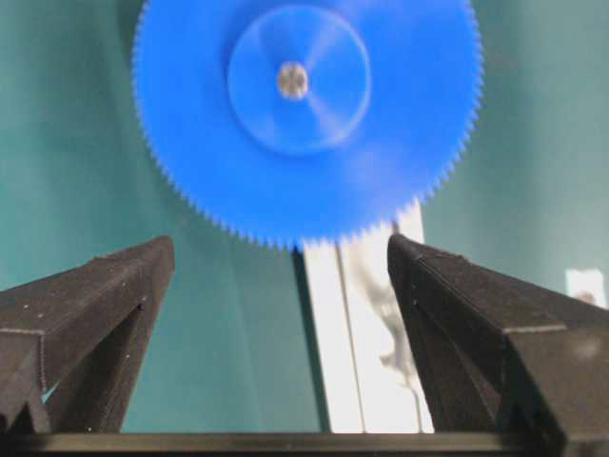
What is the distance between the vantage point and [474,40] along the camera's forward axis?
27.7cm

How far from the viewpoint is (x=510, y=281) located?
118 mm

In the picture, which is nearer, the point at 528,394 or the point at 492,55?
the point at 528,394

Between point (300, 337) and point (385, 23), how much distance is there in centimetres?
19.2

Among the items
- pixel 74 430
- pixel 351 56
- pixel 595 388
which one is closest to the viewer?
pixel 595 388

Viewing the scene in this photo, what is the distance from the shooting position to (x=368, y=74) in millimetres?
284

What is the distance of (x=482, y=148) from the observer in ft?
1.111

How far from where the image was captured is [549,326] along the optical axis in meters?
0.095

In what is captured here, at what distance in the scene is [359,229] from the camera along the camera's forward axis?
306mm

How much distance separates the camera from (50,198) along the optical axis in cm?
38.0

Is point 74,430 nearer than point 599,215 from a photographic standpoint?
Yes

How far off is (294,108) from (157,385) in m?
0.211

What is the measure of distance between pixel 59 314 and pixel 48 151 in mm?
299

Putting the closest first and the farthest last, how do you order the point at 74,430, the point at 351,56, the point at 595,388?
the point at 595,388, the point at 74,430, the point at 351,56

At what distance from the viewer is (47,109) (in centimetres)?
37.0

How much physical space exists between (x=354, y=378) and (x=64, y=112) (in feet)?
0.781

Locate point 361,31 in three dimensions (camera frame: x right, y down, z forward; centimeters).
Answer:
(3.1, -8.9, 28.1)

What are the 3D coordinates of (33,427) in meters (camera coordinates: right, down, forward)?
(-0.041, 0.032, 0.096)

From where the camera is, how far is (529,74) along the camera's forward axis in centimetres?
32.8

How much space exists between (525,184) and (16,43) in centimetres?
31.2

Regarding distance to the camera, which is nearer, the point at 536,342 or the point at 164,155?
the point at 536,342

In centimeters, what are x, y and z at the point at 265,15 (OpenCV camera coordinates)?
(-1.3, -9.7, 28.1)

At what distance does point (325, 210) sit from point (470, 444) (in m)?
0.221
